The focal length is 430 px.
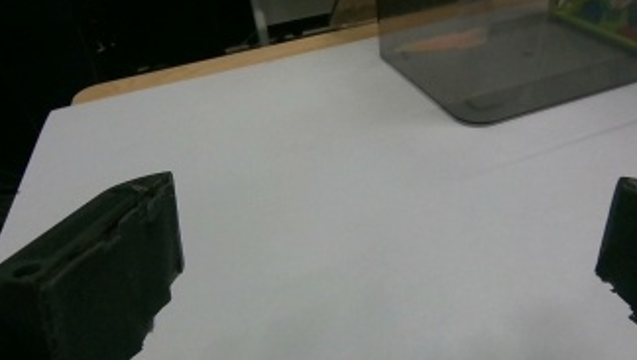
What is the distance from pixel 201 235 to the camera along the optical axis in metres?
0.242

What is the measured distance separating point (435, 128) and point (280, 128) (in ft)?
0.372

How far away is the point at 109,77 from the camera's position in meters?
1.540

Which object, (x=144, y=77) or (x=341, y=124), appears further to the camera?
(x=144, y=77)

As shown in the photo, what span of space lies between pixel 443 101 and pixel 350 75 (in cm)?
10.0

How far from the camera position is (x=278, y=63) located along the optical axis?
41.8 cm

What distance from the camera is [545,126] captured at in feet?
0.909

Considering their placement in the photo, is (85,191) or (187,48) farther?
(187,48)

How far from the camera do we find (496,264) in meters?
0.196

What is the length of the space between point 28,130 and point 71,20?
348mm

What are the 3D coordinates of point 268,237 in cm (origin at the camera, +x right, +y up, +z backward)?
(-2.7, -3.1, -23.3)

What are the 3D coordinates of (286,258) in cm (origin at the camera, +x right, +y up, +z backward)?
(-1.6, -4.0, -21.9)

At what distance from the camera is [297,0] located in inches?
66.01

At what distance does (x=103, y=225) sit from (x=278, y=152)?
0.761 feet

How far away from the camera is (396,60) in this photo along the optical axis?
14.37 inches

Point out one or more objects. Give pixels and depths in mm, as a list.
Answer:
- bin [523,65]: 265 mm

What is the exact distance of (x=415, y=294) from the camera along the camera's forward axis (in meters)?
0.190

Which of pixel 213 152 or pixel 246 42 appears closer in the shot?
pixel 213 152
